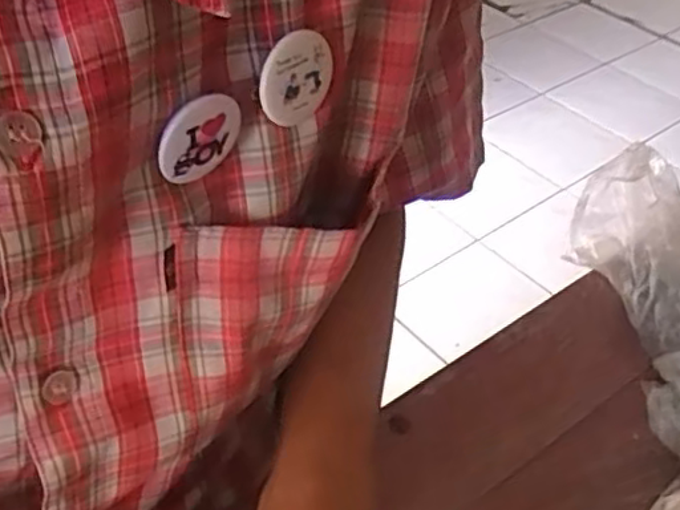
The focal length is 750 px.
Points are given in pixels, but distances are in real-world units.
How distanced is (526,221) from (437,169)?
1.338 metres

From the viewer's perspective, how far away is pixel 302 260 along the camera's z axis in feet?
0.888

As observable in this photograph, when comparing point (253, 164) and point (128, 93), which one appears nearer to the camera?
point (128, 93)

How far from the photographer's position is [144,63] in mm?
199

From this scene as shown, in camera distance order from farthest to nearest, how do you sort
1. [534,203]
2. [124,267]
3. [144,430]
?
[534,203]
[144,430]
[124,267]

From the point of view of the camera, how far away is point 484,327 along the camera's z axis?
63.60 inches

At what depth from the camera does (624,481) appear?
374 mm

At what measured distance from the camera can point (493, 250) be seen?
64.37 inches

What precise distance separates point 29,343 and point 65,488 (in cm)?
5.6

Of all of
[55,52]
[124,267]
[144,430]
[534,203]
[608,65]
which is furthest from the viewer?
[608,65]

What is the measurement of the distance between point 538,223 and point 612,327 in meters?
1.289

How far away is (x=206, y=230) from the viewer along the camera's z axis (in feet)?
0.810

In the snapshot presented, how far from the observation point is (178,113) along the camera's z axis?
0.217 meters

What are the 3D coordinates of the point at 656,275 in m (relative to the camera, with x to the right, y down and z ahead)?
(0.175, 0.011, 0.421)

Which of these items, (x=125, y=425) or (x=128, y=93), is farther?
(x=125, y=425)

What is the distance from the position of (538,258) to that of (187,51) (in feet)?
5.007

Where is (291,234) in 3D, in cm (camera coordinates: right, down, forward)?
(-1.7, -0.7, 26.1)

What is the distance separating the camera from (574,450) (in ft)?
1.281

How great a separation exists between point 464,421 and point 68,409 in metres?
0.221

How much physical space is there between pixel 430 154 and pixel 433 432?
0.146 meters

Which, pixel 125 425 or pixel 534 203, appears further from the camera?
pixel 534 203

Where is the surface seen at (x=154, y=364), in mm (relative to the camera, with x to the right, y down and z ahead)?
(-66, 39, 264)

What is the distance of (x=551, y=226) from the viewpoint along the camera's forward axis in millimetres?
1708
